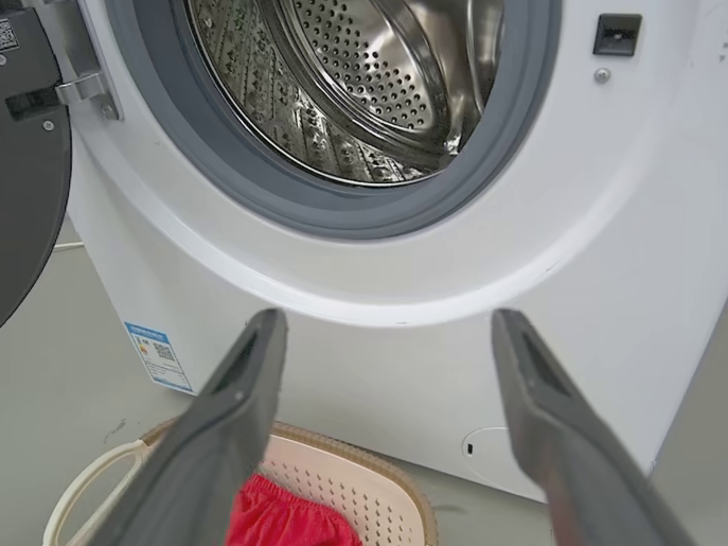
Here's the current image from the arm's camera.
Say the depth of the spot at pixel column 689, row 101. 279 millimeters.
Compute the depth of the spot at pixel column 139, row 139 in camera coordinates. 494 millimeters.
So which is further, the spot at pixel column 37, row 365 or the spot at pixel column 238, row 527? The spot at pixel column 37, row 365.
Find the distance between the spot at pixel column 485, row 160 and the camera. 368 millimeters.
From this vantage point, how far off is the spot at pixel column 448, row 129? 784 millimeters.
